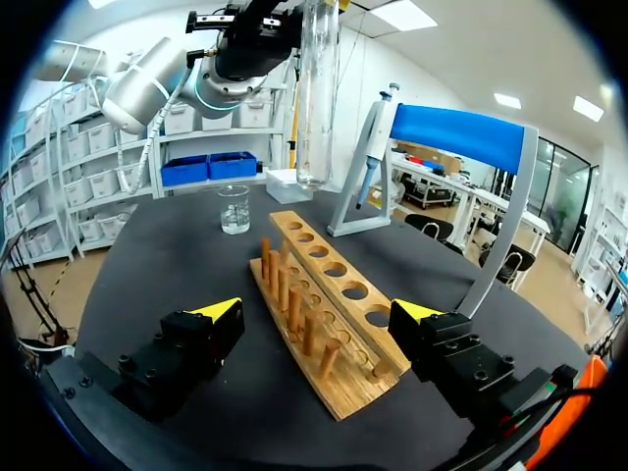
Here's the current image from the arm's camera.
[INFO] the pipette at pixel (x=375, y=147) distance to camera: 12 inches
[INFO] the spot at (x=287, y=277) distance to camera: 8 inches
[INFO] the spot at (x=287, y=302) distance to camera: 8 inches
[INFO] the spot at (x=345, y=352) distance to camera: 7 inches
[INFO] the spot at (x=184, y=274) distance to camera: 10 inches
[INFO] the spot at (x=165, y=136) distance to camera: 47 inches
